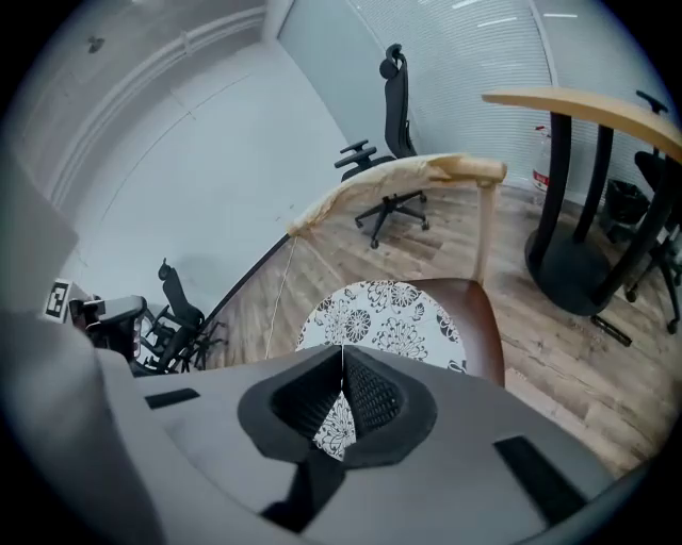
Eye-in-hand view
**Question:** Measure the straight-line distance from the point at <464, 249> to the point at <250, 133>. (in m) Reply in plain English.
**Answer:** The straight-line distance between the point at <464, 249> and the point at <250, 133> is 2.40 m.

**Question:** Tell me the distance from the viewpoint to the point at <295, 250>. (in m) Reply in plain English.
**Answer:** The point at <295, 250> lies at roughly 1.88 m from the camera.

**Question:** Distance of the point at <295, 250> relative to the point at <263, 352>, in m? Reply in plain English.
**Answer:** From the point at <263, 352> to the point at <295, 250> it is 1.18 m.

